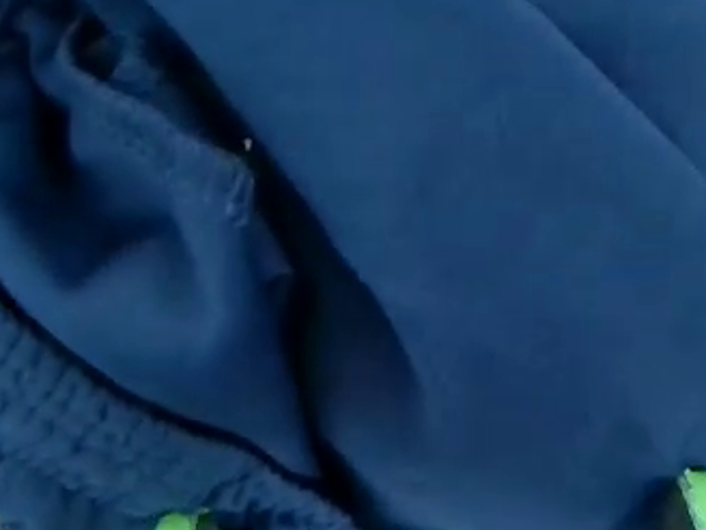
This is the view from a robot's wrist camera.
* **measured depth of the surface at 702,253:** 9.8 cm
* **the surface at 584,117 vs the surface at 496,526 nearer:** the surface at 584,117
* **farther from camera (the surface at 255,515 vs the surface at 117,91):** the surface at 255,515
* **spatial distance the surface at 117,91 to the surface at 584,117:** 5.8 cm
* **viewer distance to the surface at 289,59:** 9.2 cm
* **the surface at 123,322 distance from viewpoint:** 10.1 cm
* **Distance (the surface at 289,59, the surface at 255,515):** 7.3 cm
